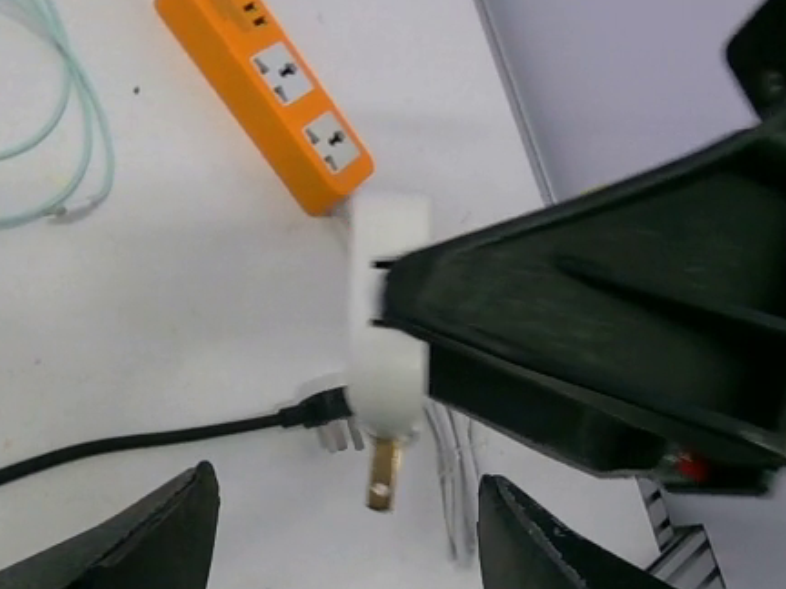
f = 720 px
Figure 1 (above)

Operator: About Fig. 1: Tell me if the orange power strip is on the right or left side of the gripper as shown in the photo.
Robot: Left
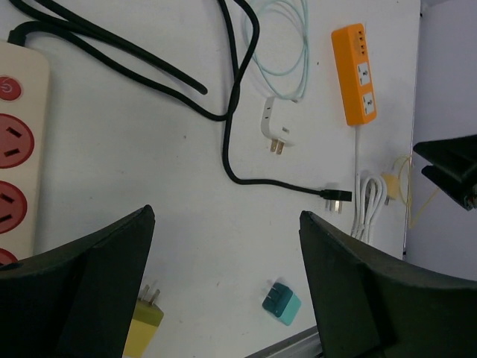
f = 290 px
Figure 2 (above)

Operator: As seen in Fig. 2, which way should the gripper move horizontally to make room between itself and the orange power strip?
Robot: Left
